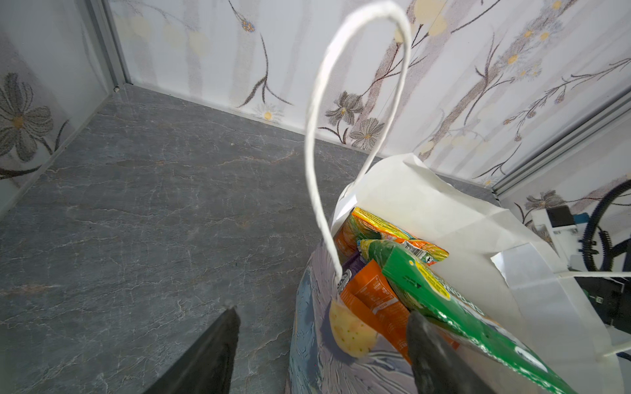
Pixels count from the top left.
the surface at [567, 80] distance from lens (centimeters)	56.8
camera range gap the surface at [522, 23] over the surface at [111, 328] (centimeters)	21.4
closest to lens, the surface at [157, 200] or the surface at [385, 79]	surface at [157, 200]
farther from lens, the surface at [441, 196] or the surface at [221, 97]	surface at [221, 97]
